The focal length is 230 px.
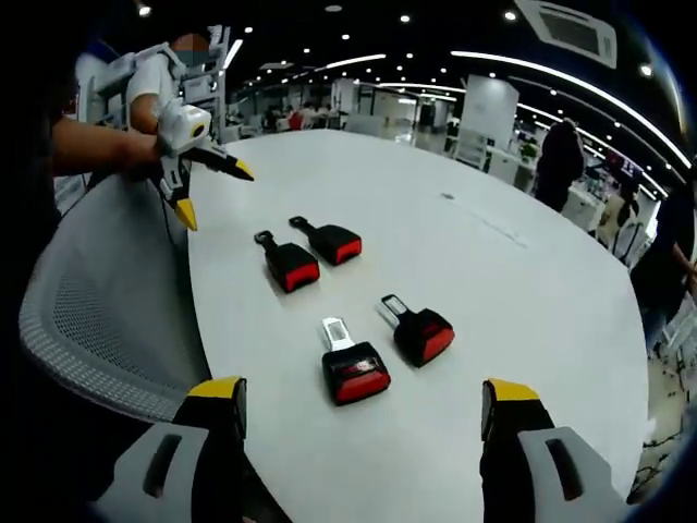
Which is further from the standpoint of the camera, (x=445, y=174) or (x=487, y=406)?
(x=445, y=174)

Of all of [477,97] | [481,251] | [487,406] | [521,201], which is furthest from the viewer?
[477,97]

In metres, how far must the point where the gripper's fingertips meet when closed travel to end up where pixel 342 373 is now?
0.055

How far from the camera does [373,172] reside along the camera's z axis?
646mm

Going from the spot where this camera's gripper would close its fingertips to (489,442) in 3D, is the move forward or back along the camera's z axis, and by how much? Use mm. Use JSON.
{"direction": "back", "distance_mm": 67}

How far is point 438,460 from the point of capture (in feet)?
0.460

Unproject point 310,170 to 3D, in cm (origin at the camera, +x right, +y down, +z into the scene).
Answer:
(-13.0, -28.9, 62.4)

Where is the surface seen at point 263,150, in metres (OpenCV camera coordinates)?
(-0.391, -0.502, 0.831)

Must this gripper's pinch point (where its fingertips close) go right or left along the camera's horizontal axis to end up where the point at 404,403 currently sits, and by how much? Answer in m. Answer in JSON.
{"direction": "right", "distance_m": 0.041}

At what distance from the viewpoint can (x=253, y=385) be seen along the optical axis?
18.2 cm

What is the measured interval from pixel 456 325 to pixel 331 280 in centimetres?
16.7

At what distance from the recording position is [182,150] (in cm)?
23.6

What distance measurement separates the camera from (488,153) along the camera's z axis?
257.5 centimetres

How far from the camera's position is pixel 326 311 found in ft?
0.846

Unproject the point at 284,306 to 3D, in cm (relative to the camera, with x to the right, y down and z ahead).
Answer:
(-8.1, 4.3, 25.6)

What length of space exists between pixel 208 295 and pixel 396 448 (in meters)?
0.273

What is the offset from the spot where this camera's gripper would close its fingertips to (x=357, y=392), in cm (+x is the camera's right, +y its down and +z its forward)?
(-0.2, 3.9, 4.5)

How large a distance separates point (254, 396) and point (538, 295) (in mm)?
436

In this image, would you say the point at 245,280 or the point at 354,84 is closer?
the point at 245,280

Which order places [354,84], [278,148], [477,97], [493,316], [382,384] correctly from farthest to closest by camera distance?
[354,84], [477,97], [278,148], [493,316], [382,384]

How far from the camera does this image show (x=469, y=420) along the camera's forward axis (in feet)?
0.552

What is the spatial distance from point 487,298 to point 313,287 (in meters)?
0.244

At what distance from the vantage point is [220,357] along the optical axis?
19.6 centimetres

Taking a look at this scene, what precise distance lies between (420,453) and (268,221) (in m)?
0.406

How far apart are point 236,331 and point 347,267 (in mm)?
167

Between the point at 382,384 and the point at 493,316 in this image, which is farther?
the point at 493,316

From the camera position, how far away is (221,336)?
0.215 m
